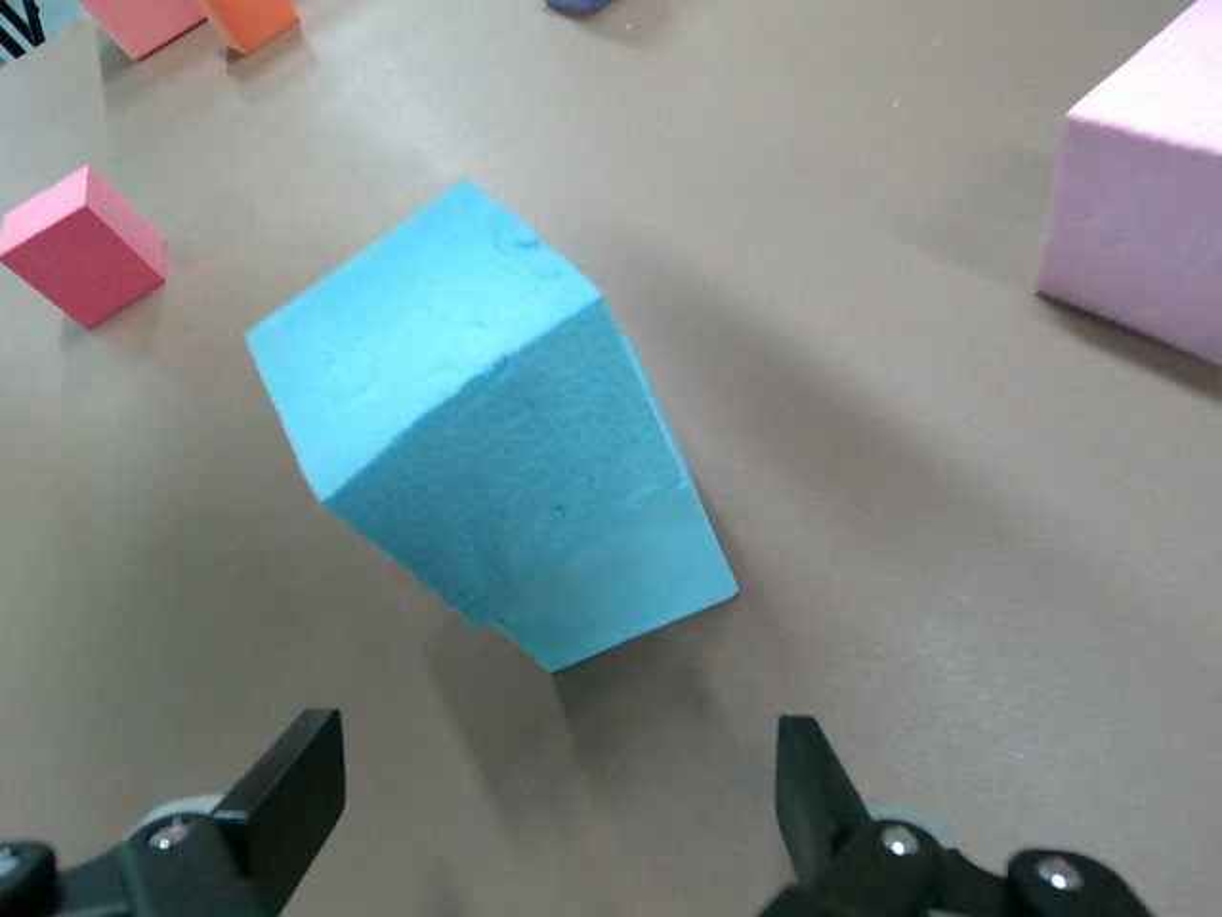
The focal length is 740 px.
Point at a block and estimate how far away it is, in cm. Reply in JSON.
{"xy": [468, 409], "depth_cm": 13.2}
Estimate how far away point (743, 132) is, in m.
0.353
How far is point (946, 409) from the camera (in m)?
0.233
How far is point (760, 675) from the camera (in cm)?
20.4
